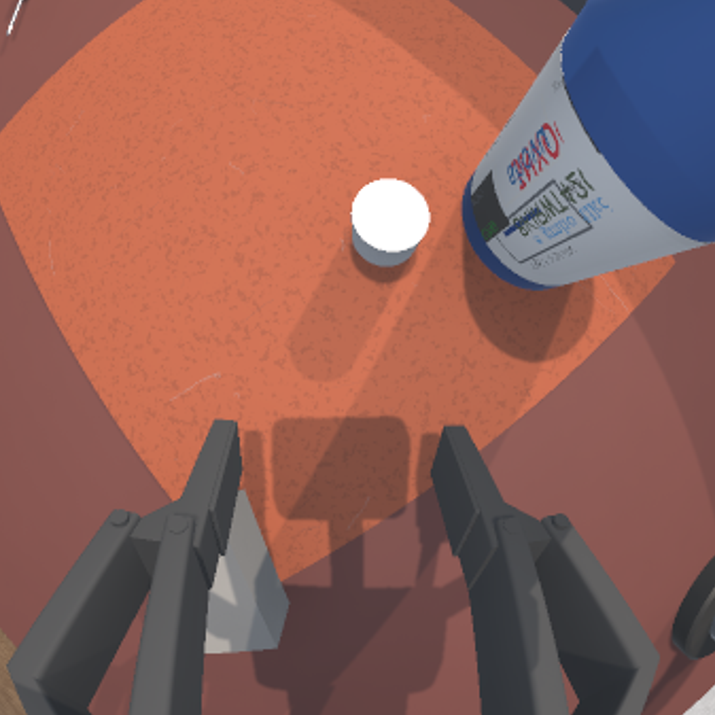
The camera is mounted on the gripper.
How far should the fingers shift up or down, in the wrist frame, to be in line with point <151, 94>?
Options: up: 0.128 m | down: 0.128 m
Answer: up: 0.128 m
If the gripper were to line up with the cap, would it shift left or right?
Options: right | left
Answer: right
How far are you from the block? Measure from the fingertips.
Options: 0.009 m | 0.068 m | 0.035 m | 0.018 m
Answer: 0.068 m
Do the fingers need to come up or go down in the wrist cam's view to aim at the cap?
Options: down | up
Answer: up
If the hand keeps moving straight where it points, how far until the fingertips are level with the cap?
Options: 0.025 m | 0.040 m
Answer: 0.040 m
please estimate depth for the bottle
Options: 0.047 m | 0.024 m | 0.034 m
Answer: 0.047 m
fingertips to point <213, 153>, forward component along the gripper's axis only?
Options: 0.034 m | 0.021 m | 0.055 m | 0.090 m
Answer: 0.090 m
